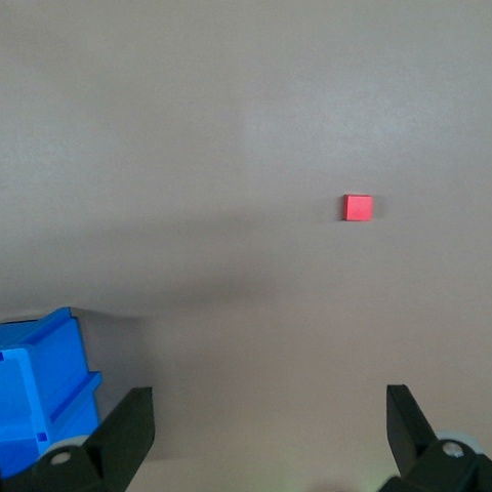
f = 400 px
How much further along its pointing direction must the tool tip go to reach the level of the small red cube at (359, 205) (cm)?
41.9

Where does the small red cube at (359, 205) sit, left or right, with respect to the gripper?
right

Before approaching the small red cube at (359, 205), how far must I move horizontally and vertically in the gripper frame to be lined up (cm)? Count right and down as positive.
[10.5, -7.2]

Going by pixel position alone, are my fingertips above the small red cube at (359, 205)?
no

